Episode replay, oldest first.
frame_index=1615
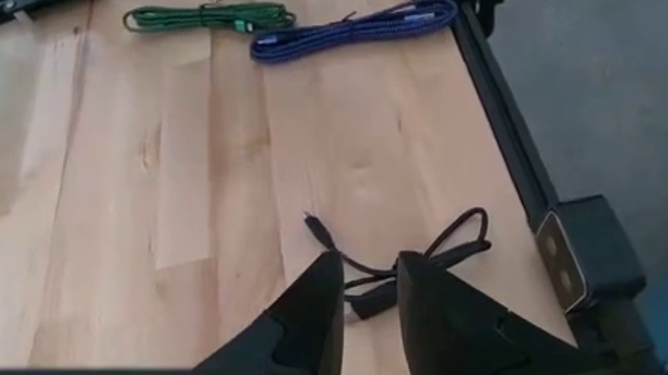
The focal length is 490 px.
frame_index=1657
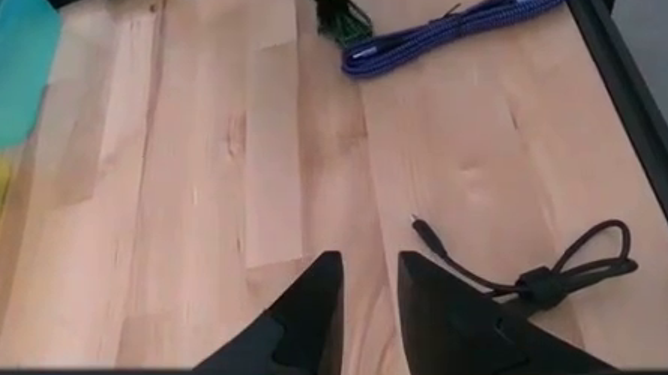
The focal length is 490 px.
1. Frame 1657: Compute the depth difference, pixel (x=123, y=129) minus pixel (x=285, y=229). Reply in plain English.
I'd say 94mm.
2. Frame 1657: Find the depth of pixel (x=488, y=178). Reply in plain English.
It's 294mm away.
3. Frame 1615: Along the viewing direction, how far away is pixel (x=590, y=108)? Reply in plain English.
Somewhere near 1208mm.
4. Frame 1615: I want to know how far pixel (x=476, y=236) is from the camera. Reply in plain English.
285mm.
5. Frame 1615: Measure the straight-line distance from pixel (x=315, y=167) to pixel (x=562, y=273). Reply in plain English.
approx 170mm
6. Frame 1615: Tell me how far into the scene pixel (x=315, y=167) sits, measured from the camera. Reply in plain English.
It's roughly 338mm from the lens.
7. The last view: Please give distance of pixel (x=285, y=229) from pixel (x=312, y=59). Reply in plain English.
My estimate is 144mm.
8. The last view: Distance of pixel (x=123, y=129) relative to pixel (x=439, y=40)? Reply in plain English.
The distance is about 270mm.
